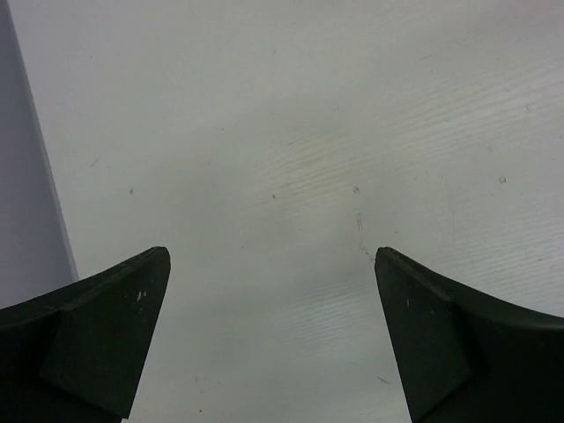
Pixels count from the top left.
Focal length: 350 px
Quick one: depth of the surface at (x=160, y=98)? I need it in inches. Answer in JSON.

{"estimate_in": 11.1}

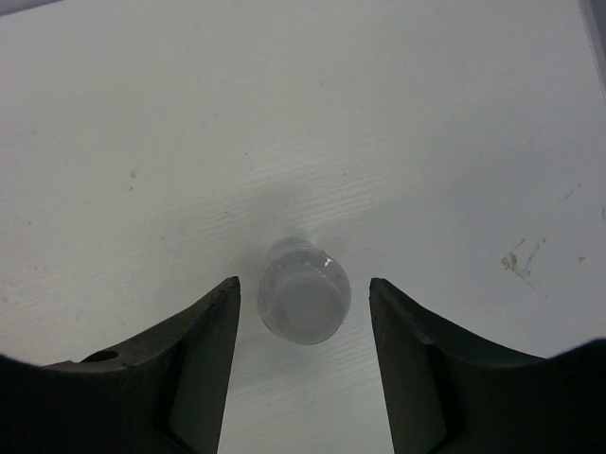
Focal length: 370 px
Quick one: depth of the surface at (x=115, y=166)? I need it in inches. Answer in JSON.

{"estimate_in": 9.3}

